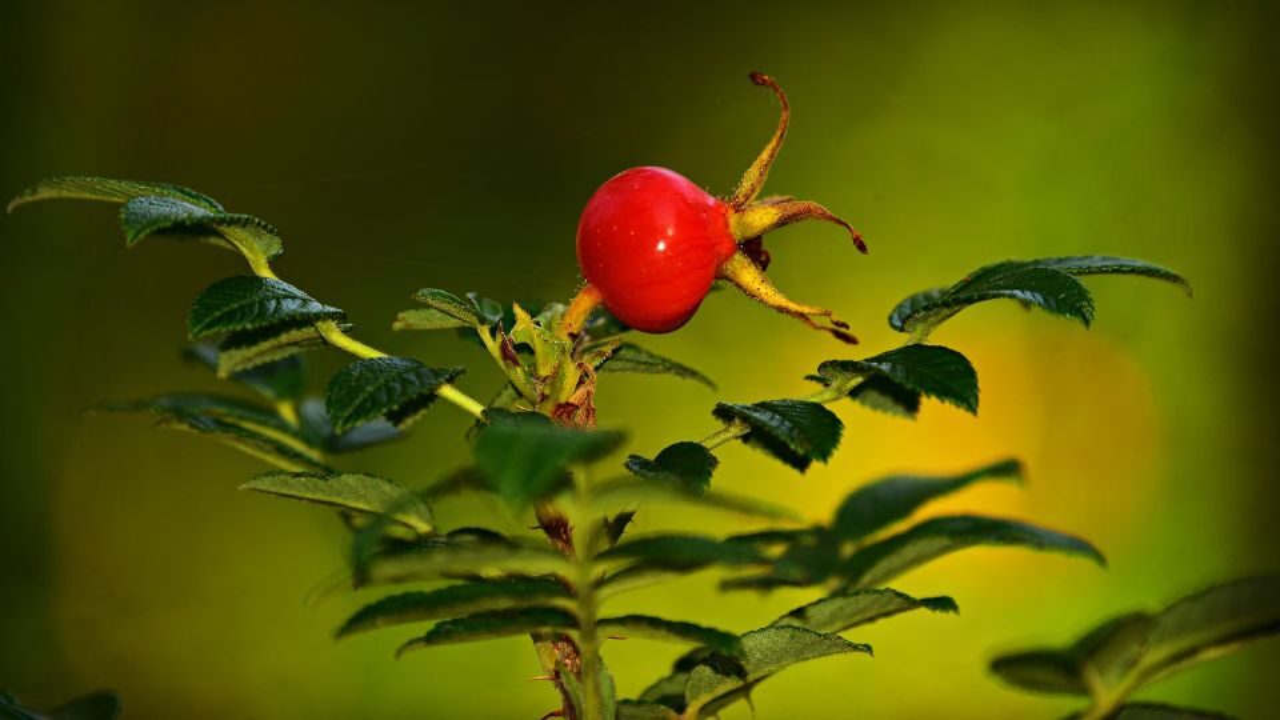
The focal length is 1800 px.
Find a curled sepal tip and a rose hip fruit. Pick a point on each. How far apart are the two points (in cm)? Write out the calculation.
Curled sepal tip: pixel (779, 300), depth ≈ 24.7 cm
Rose hip fruit: pixel (688, 244), depth ≈ 24.3 cm
Gap in the image plane ≈ 1.5 cm
Depth gap = 24.7 - 24.3 = 0.4 cm
Straight-line distance = sqrt(gap in the image plane^2 + depth gap^2) = sqrt(1.5^2 + 0.4^2) = 1.6 cm
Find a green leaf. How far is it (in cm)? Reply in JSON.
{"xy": [1023, 288], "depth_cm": 23.0}
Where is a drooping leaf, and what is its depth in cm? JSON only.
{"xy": [950, 542], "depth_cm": 24.9}
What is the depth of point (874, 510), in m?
0.281
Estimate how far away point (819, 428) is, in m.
0.215
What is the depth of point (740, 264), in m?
0.251
